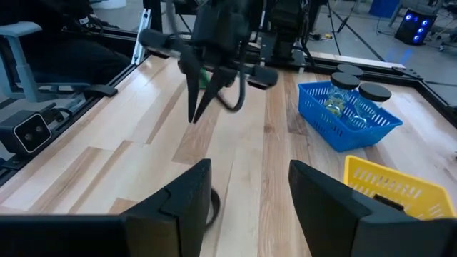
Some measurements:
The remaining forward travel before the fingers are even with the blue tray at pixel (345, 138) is 9.6 inches.
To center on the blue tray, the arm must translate right.
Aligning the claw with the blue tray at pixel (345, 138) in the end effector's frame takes 6.8 inches to the right and 3.4 inches down.
